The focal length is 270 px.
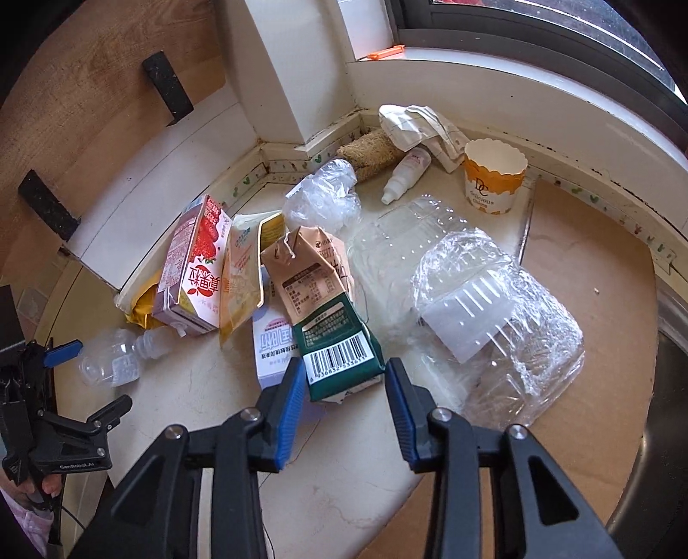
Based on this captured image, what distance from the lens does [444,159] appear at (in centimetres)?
21.7

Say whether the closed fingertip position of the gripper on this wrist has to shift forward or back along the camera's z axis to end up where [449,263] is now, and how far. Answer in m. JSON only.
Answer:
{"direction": "forward", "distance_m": 0.023}

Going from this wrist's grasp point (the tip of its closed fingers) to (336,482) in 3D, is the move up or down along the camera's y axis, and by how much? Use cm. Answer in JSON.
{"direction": "down", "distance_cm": 7.6}

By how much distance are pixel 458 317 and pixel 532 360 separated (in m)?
0.050

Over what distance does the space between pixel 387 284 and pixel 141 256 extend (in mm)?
269

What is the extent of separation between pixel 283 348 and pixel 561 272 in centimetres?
20.1

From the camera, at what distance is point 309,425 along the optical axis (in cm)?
15.2

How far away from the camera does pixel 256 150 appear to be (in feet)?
0.942

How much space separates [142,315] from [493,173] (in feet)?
1.106

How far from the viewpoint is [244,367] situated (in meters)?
0.183

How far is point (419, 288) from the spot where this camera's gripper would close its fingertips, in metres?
0.063

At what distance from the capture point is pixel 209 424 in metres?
0.166

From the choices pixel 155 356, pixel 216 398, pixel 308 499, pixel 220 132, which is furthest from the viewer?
pixel 220 132

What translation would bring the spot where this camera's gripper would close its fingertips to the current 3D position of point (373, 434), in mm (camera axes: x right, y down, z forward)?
(16, 46, 11)

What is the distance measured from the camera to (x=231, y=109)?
0.235m

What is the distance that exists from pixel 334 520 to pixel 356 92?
0.413 m

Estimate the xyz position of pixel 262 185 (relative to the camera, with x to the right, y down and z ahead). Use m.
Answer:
(-0.103, -0.138, 0.300)

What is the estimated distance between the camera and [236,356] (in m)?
0.190

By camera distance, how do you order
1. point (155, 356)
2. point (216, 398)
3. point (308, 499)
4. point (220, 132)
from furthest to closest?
point (220, 132) > point (155, 356) > point (216, 398) > point (308, 499)

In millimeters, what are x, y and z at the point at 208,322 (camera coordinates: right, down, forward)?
(-112, 23, 197)

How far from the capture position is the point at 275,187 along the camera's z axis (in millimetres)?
293

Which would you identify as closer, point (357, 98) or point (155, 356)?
point (155, 356)

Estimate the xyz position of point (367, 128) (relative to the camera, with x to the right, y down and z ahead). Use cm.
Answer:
(2.9, -21.3, 28.8)

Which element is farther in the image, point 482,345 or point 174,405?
point 174,405

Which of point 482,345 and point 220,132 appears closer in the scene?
point 482,345

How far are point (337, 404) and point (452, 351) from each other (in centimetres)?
7.7

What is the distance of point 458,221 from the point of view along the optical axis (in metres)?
0.170
